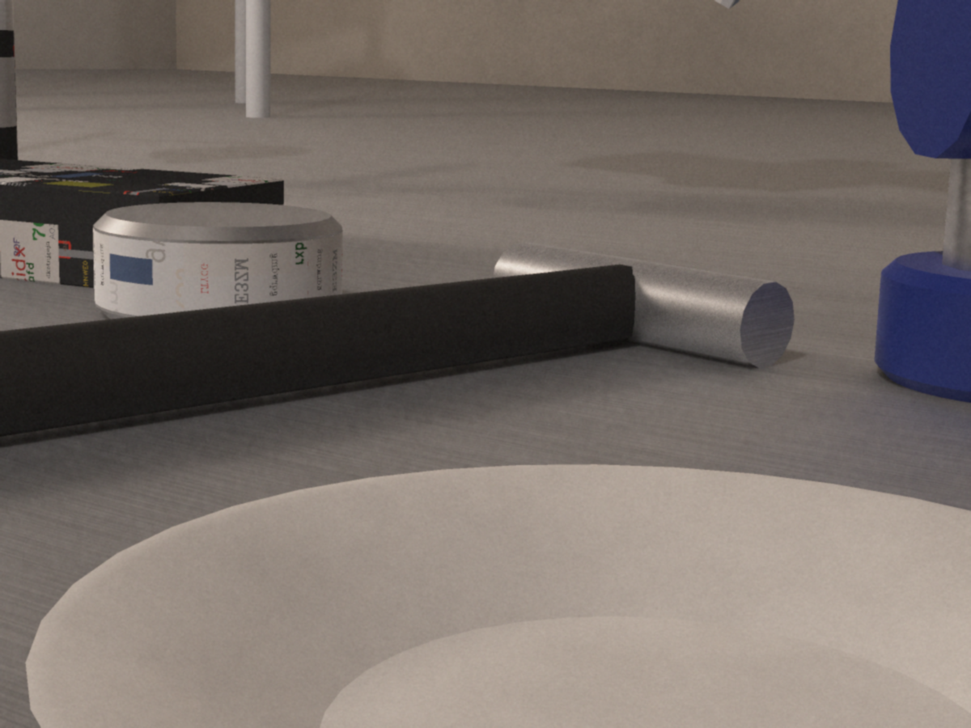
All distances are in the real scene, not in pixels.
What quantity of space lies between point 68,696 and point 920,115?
34.7 centimetres

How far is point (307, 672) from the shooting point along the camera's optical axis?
0.763 feet

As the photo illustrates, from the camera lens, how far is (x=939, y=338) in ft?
1.487

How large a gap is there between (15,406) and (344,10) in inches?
134.35

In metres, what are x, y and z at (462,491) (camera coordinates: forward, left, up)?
(0.286, 0.004, -0.023)

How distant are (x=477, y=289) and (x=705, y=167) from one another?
2.790 ft

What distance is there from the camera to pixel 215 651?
0.226 meters

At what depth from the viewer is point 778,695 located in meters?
0.235

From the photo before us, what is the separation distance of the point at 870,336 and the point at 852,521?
286 millimetres

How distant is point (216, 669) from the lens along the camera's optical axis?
0.221 m

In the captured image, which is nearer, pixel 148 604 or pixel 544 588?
pixel 148 604

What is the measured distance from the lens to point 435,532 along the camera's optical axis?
0.275 meters

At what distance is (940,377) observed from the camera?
1.490 ft

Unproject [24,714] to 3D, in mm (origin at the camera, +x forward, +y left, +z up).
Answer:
(231, 66, -50)

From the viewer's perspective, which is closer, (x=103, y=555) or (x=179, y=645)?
(x=179, y=645)

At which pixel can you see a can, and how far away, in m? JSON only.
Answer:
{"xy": [213, 256], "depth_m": 0.516}

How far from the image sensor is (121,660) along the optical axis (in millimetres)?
209

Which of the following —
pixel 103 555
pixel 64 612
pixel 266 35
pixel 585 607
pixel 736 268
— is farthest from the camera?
pixel 266 35
